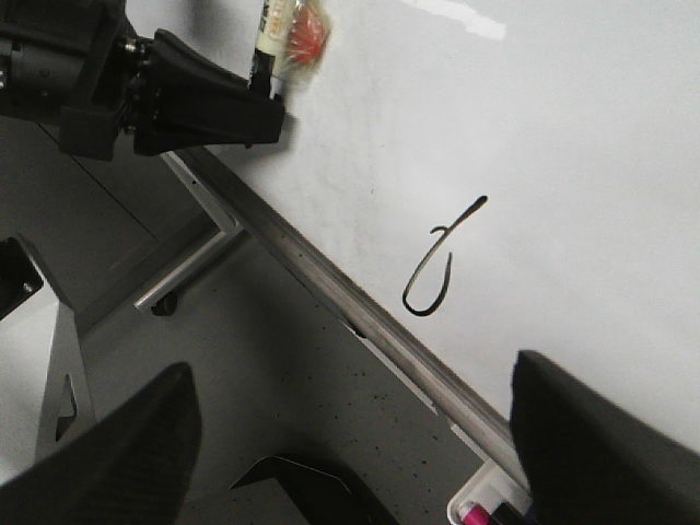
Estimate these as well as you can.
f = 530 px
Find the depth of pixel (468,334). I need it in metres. 0.246
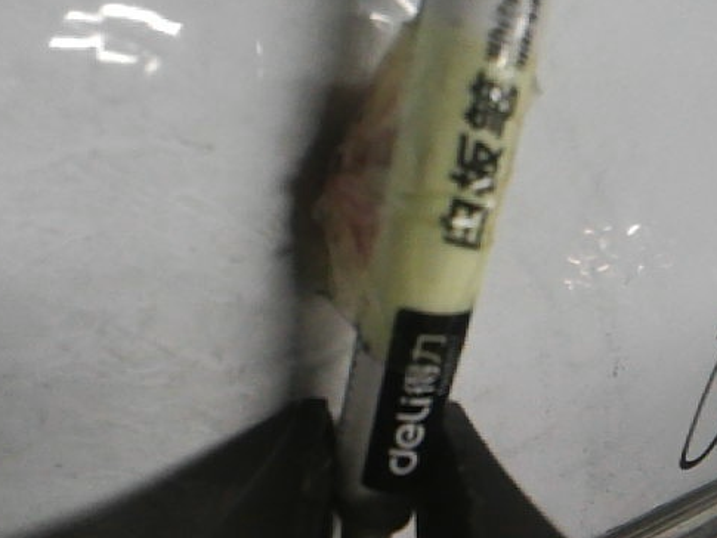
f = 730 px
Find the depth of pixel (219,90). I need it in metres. 0.092
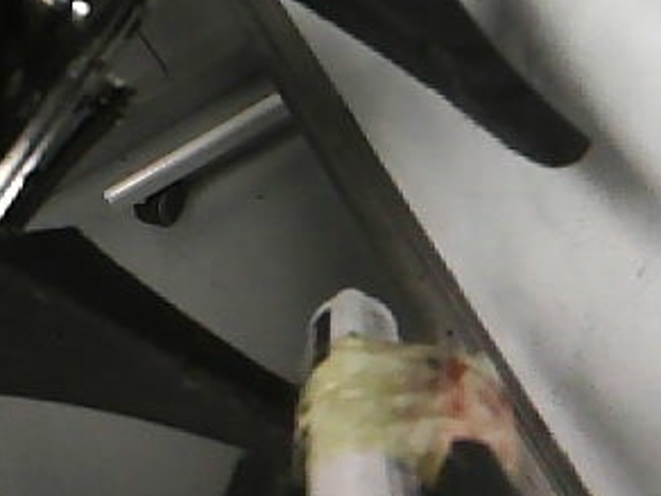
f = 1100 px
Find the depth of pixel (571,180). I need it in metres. 0.263
